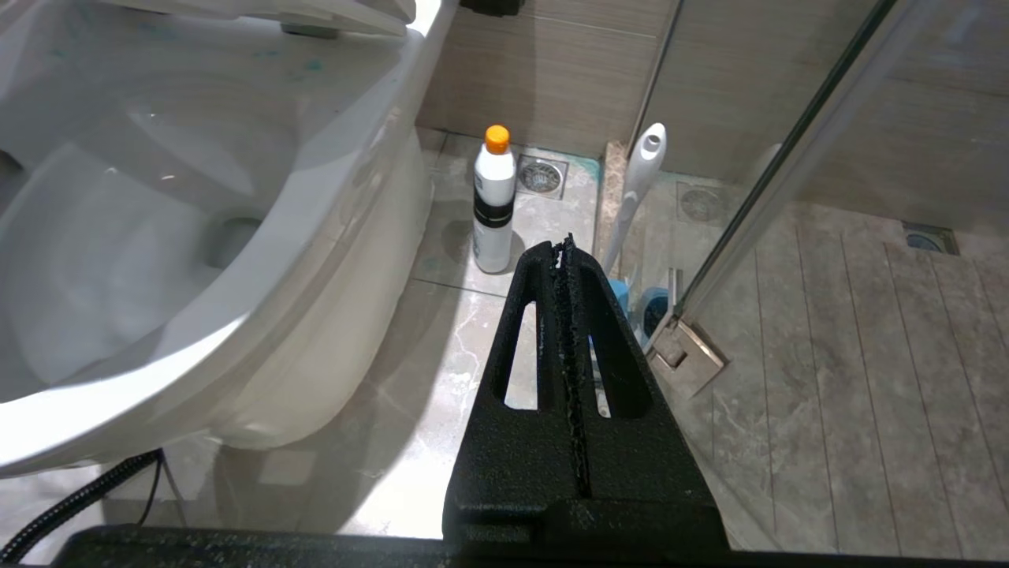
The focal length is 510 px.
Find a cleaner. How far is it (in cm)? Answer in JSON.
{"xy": [495, 160], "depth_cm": 67.1}
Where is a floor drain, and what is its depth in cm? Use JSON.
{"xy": [541, 172], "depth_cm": 96.8}
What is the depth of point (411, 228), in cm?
81.5
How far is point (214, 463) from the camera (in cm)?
67.7
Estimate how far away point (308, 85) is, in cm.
48.9
